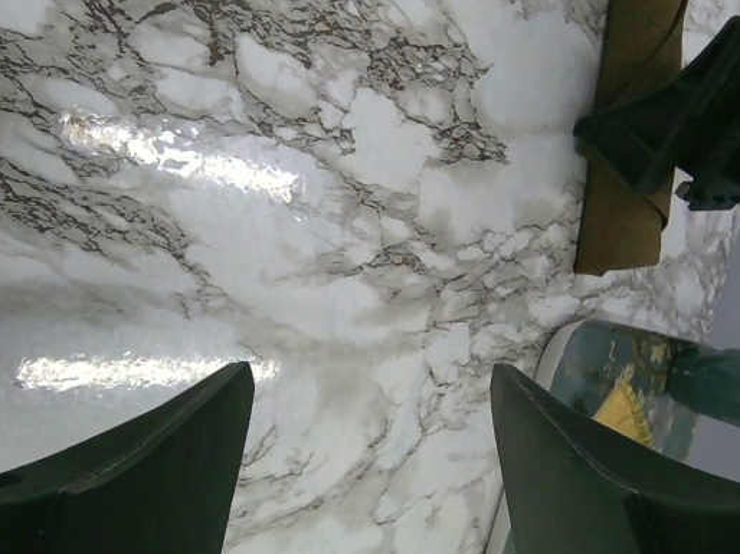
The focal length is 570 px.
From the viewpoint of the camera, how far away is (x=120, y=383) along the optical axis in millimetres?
209

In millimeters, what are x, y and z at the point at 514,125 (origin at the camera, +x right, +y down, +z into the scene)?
(87, -91, 340)

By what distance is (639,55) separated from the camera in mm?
371

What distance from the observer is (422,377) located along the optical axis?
329mm

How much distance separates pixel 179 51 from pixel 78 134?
0.149 ft

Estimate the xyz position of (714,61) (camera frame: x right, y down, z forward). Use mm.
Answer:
(181, -113, 291)

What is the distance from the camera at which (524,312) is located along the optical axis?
0.392m

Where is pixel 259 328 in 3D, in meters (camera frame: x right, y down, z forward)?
(-0.048, 0.023, 0.246)

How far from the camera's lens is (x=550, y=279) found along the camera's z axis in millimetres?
409

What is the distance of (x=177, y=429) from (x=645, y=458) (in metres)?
0.078

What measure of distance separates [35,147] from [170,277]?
61mm

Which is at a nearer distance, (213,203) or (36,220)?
(36,220)

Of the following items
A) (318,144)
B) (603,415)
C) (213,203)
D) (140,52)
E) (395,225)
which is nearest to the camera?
(140,52)

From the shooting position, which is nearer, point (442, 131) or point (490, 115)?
point (442, 131)

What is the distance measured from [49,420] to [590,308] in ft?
1.316

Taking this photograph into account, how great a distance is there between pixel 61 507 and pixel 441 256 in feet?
0.876

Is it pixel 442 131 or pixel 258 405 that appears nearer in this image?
pixel 258 405

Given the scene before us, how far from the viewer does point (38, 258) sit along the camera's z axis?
0.183 metres

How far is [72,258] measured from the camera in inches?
7.49

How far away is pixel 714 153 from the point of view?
0.304 metres

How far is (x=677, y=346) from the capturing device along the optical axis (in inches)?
24.30

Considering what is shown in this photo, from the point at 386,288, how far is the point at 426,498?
155 mm

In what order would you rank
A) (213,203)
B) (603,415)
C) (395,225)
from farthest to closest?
(603,415), (395,225), (213,203)
